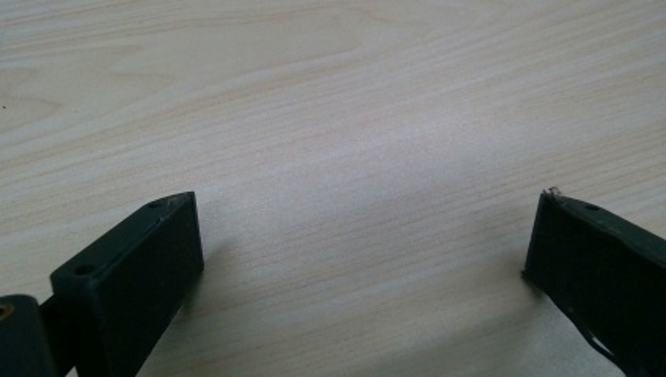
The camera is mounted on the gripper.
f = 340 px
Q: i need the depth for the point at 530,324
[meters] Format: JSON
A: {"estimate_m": 0.091}
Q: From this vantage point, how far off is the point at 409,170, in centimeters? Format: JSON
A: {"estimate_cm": 11.2}
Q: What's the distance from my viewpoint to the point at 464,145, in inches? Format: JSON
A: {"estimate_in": 4.6}
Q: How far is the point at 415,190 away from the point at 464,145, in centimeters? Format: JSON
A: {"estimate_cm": 2.5}
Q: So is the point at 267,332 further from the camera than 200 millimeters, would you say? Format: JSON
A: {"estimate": false}
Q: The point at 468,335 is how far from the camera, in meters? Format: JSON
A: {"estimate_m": 0.090}
